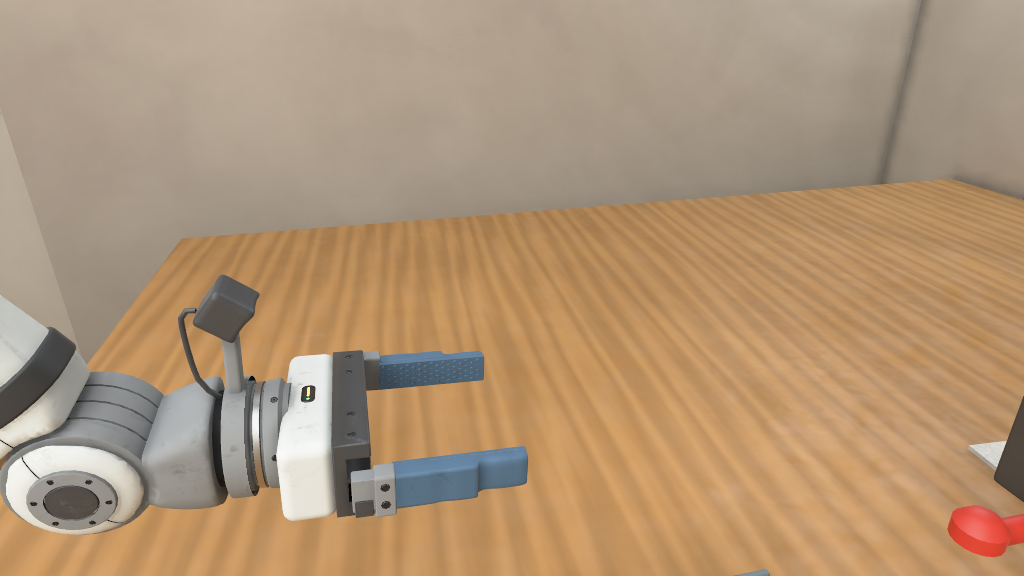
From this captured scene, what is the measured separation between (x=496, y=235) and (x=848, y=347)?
0.664 metres

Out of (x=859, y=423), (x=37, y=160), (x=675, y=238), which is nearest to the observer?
(x=859, y=423)

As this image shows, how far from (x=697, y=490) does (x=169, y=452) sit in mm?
457

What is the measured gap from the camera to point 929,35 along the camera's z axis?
165.9cm

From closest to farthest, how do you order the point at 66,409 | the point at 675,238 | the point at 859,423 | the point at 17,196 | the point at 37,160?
the point at 66,409
the point at 859,423
the point at 675,238
the point at 37,160
the point at 17,196

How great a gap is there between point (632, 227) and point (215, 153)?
0.945 meters

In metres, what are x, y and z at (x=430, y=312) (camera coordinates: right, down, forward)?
(-0.122, 0.037, 0.961)

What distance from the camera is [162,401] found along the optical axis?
1.238 ft

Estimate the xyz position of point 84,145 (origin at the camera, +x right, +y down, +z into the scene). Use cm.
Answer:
(-92.5, -30.8, 138.7)

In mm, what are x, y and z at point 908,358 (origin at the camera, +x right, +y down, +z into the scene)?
(509, 90, 822)

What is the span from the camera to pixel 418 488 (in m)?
0.338

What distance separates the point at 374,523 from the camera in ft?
1.876

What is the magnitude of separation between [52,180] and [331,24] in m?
0.698

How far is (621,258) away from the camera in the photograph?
3.783 ft

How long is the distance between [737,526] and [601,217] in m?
0.886

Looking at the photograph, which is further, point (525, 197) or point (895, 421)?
point (525, 197)

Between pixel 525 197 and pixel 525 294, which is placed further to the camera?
pixel 525 197

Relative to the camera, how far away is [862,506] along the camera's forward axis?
1.916 feet

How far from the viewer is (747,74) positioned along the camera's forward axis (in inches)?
64.93

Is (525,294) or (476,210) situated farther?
(476,210)

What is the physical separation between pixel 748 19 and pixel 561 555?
58.50 inches

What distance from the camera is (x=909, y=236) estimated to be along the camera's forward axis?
1.241m

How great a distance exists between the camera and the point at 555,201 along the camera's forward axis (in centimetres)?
167.4
